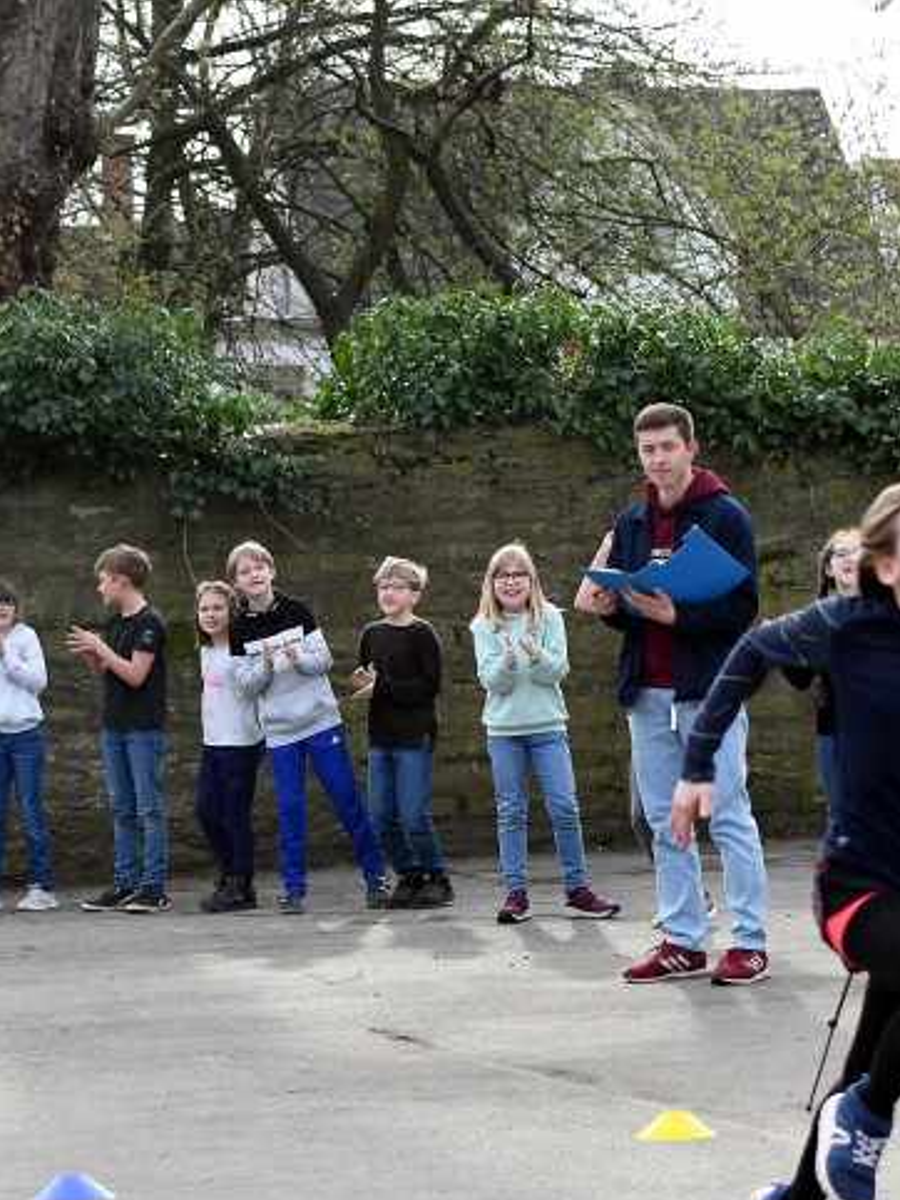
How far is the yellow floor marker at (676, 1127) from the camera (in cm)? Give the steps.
Edges: (637, 1135), (715, 1133)
Actual size parallel to the image plane ~ 20.7 cm
Size in the image = sqrt((715 - 637)**2 + (1135 - 1133)**2) = 78 px
Focal length ~ 2200 px
Depth = focal length * actual size / size in the image = 2200 * 20.7 / 78 = 583.8 cm
